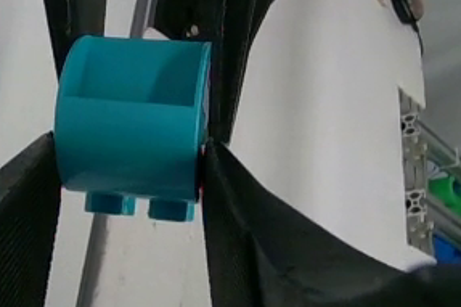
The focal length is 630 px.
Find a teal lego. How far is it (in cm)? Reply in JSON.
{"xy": [132, 94], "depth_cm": 14.0}
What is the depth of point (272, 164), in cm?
66.4
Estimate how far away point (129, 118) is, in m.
0.135
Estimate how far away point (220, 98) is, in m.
0.155
